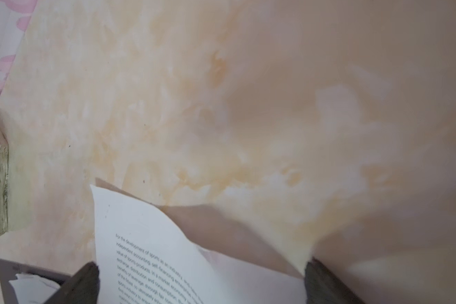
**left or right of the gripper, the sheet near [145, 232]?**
Left!

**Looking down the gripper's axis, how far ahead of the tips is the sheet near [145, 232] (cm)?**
4.8 cm in the pointing direction.

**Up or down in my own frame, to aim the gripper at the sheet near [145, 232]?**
Go down.

